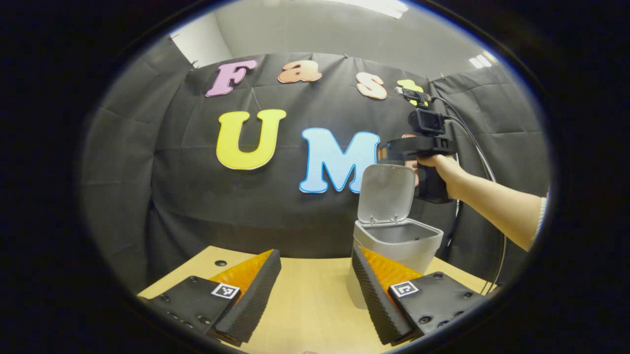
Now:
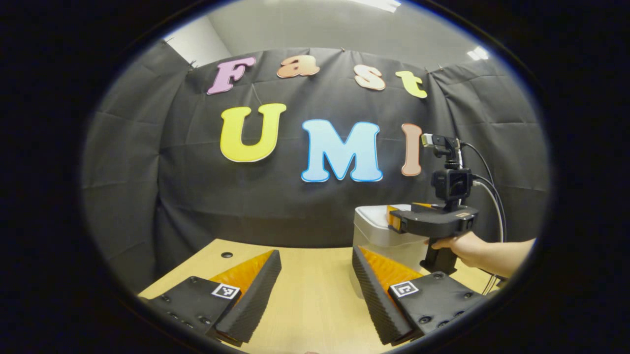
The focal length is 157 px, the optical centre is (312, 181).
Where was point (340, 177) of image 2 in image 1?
[339, 188]
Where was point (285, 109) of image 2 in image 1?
[284, 116]
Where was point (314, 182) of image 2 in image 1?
[312, 193]
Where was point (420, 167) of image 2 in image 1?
[417, 179]
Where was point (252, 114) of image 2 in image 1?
[250, 120]
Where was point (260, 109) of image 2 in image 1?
[259, 114]
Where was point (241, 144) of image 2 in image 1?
[238, 151]
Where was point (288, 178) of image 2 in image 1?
[286, 187]
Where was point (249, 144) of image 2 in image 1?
[247, 151]
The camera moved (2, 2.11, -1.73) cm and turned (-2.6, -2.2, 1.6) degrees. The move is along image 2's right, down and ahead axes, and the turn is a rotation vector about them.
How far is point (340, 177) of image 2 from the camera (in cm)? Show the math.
In image 1: (339, 188)
Lens distortion: small
Corrected for the turn = (339, 188) rotated by (2.6, 2.2, -1.6) degrees = (345, 180)
Parallax in x = 345 - 340 = 5 px, too small to triangulate
Depth by eye: about 73.0 cm
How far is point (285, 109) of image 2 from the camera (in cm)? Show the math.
In image 1: (284, 116)
Lens distortion: too large to triangulate
Depth by eye: about 71.3 cm
